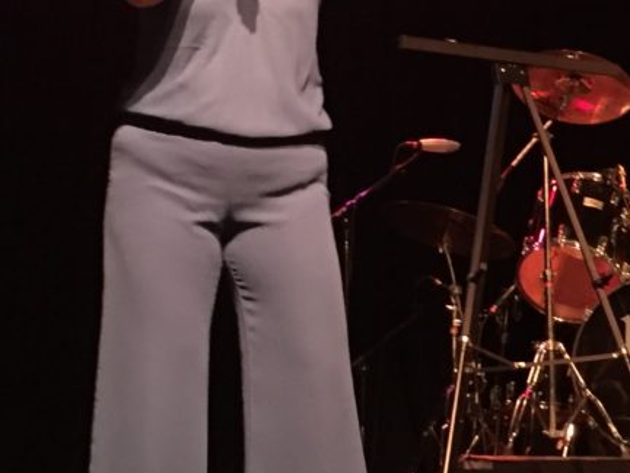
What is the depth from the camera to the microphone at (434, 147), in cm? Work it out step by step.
Edge pixels: (400, 145), (461, 145)
Physical size across the line of sight ≈ 20.3 cm
Apparent size = 461 − 400 = 61 px
Focal length ≈ 1560 px
Distance from the camera = focal length × physical size / apparent size = 1560 × 20.3 / 61 = 519.1 cm
